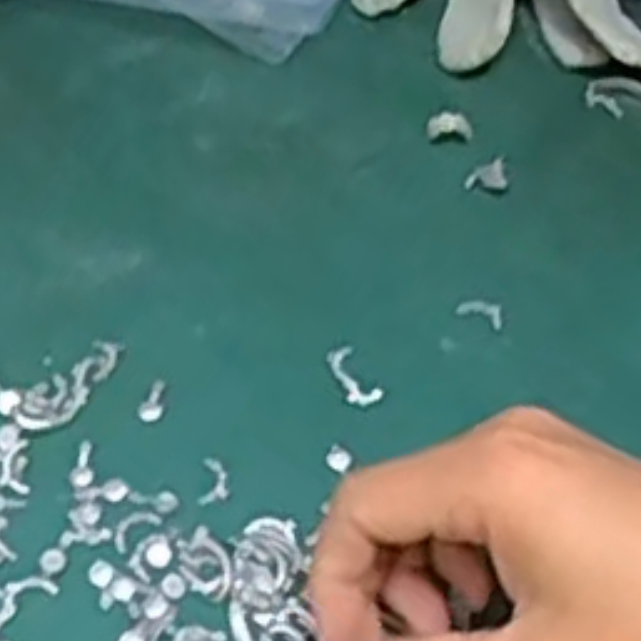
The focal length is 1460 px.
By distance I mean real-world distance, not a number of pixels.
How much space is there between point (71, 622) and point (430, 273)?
16.6 cm

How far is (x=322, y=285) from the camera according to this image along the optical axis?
485mm

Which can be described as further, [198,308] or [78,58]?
[78,58]

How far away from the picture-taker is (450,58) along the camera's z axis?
56.2 centimetres

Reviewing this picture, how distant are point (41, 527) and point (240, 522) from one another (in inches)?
2.25

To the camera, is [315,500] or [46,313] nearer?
[315,500]

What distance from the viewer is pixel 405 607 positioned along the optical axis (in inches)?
14.85

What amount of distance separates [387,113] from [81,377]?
16.2 centimetres

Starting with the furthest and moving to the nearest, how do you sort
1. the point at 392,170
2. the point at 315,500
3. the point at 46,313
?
the point at 392,170
the point at 46,313
the point at 315,500

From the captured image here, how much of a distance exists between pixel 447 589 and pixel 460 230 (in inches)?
6.27

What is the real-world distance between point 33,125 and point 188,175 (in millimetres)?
68

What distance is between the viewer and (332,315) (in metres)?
0.477

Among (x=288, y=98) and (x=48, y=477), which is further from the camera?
(x=288, y=98)

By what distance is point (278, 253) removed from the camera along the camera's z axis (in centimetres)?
49.4

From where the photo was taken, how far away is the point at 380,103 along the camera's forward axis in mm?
548

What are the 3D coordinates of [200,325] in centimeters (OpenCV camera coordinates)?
(-3.9, 0.1, 47.3)

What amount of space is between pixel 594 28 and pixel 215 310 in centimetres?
19.0

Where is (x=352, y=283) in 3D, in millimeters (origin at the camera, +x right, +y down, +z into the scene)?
(11, -13, 486)

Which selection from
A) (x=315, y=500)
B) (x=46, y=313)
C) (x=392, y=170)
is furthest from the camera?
(x=392, y=170)

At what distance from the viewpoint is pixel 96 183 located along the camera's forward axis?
52.0 centimetres

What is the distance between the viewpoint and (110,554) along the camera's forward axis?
1.374 feet

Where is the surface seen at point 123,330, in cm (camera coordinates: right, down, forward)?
(-6.3, 0.3, 47.0)

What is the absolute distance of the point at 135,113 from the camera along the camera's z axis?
542 mm
